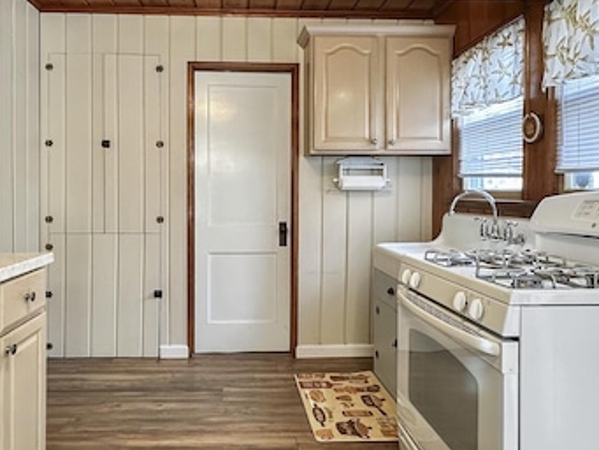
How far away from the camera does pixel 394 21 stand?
3428mm

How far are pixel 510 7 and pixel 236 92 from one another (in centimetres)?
179

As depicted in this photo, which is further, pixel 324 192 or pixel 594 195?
pixel 324 192

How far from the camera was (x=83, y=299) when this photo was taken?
3441mm

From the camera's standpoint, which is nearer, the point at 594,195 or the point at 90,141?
the point at 594,195

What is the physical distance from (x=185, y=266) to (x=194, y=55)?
4.90ft

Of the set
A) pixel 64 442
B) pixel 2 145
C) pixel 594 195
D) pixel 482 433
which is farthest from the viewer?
pixel 2 145

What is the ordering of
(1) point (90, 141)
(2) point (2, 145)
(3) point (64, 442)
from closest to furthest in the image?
(3) point (64, 442), (2) point (2, 145), (1) point (90, 141)

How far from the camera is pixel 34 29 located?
3.19 m

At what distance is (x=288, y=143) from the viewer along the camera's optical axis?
364 cm

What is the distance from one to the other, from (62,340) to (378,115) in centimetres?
265

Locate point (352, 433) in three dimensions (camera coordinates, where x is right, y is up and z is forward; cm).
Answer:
(24, -101, 257)

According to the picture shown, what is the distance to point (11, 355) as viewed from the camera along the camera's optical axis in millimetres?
1632

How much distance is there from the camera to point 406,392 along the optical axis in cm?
215

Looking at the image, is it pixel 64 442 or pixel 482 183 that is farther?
pixel 482 183

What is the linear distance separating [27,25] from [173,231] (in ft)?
5.43

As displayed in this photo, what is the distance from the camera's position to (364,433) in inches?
101

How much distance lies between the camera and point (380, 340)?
3208 mm

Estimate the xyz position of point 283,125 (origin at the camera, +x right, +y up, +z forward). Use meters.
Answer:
(-0.13, 0.73, 3.63)

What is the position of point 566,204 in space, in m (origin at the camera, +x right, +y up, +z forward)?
(1.02, 0.08, 2.05)

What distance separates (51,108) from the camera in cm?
333

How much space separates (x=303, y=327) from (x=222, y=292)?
631 millimetres

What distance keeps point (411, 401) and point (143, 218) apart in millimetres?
2211
